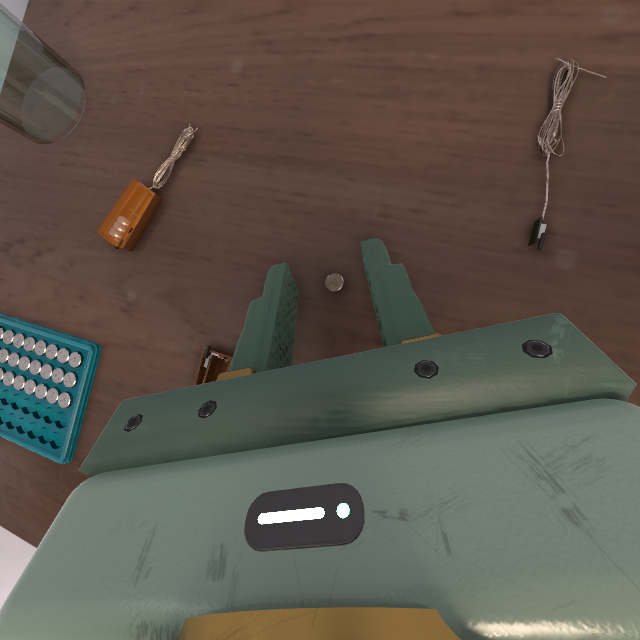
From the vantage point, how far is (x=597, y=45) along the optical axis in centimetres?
16.2

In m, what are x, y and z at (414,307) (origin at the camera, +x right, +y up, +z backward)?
(0.031, 0.004, -0.092)

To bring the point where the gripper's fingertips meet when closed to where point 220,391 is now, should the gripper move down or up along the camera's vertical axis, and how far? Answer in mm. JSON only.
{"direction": "down", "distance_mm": 45}

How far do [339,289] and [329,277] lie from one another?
0.033 ft

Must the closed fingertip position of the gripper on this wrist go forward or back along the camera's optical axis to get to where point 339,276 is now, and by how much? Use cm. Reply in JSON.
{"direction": "forward", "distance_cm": 2.8}

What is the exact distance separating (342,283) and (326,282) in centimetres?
1.0

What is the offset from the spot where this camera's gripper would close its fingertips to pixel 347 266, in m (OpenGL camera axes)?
(0.014, 0.007, -0.033)

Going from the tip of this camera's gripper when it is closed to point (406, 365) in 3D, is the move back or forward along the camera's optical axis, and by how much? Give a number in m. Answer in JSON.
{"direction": "back", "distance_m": 0.090}

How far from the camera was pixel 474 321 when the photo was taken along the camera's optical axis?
0.16 meters

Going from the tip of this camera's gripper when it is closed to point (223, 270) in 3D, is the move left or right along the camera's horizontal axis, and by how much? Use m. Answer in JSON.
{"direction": "left", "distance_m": 0.072}

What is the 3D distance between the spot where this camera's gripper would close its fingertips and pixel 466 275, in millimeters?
84

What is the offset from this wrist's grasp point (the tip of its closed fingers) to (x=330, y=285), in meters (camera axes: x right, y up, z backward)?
(0.003, -0.005, -0.029)

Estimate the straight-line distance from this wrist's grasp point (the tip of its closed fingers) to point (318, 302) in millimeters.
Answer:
39

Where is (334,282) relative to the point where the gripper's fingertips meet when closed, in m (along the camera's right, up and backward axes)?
(0.005, -0.004, -0.028)

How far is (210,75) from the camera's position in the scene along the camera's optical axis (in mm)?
218

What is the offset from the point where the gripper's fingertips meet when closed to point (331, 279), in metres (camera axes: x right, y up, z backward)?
(0.003, -0.002, -0.029)

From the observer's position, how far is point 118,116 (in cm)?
23.5

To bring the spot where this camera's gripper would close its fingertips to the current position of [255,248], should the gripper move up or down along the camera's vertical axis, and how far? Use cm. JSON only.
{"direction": "up", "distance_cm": 2.3}

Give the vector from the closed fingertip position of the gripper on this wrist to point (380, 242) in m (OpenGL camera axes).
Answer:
(0.024, 0.009, 0.016)
